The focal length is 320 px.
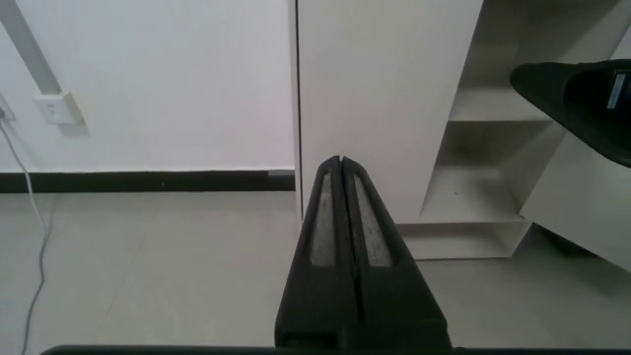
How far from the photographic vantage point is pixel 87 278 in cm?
62.7

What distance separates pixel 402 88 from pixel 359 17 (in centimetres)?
10.8

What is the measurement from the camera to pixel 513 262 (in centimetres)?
68.0

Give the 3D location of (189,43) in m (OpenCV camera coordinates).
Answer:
(-0.232, -0.261, 0.597)

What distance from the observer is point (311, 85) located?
41.0 centimetres

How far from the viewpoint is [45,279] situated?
2.053 feet

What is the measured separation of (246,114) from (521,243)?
0.679 m

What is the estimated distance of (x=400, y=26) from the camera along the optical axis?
14.64 inches

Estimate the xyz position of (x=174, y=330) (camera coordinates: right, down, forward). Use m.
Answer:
(-0.245, 0.262, 0.556)

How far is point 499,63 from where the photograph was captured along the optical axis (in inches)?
25.00

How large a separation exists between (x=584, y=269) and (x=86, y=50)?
110.4 centimetres

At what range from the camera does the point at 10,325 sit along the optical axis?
0.562 metres

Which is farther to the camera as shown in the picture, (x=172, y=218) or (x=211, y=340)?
(x=172, y=218)

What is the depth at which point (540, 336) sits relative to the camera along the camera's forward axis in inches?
22.41

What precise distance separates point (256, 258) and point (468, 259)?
1.498 feet

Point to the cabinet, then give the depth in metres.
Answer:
(384, 99), 0.429 metres
